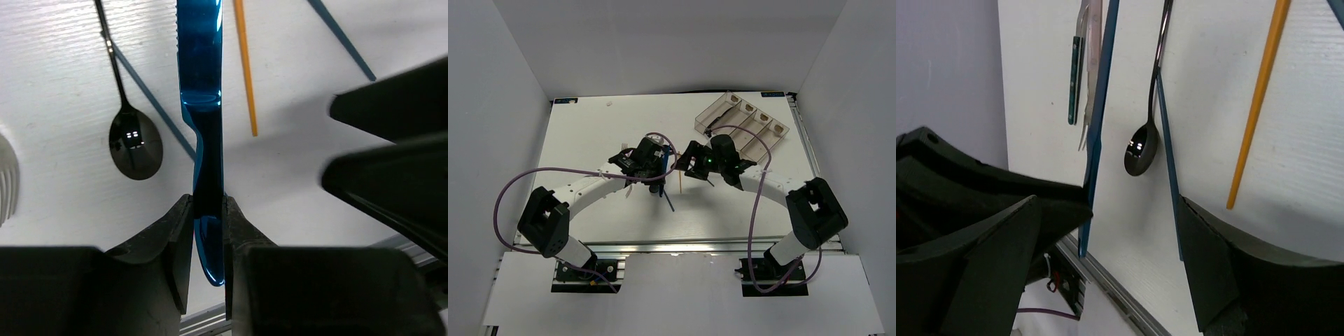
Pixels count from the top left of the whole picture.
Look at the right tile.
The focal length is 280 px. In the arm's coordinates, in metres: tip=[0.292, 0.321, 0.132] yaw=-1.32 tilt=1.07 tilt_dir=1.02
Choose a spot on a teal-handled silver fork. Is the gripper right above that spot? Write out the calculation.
Teal-handled silver fork: pixel (1077, 77)
Going straight down, the gripper lands at: (1227, 174)
Gap right in the picture ≈ -0.214 m
Gap up in the picture ≈ 0.094 m
Picture right, in the arm's axes = (cos(yaw), sin(yaw)) = (cos(-1.32), sin(-1.32)) = (0.248, -0.969)
Picture up, in the arm's axes = (-sin(yaw), cos(yaw)) = (0.969, 0.248)
Move = gap right × picture right + gap up × picture up = -0.214 × (0.248, -0.969) + 0.094 × (0.969, 0.248) = (0.038, 0.231) m
Target = tip + move = (0.292, 0.321) + (0.038, 0.231) = (0.330, 0.552) m
Length of the move = √(0.038² + 0.231²) = 0.234 m
Lined up (within 0.02 m)? 0.234 ≥ 0.02, so no
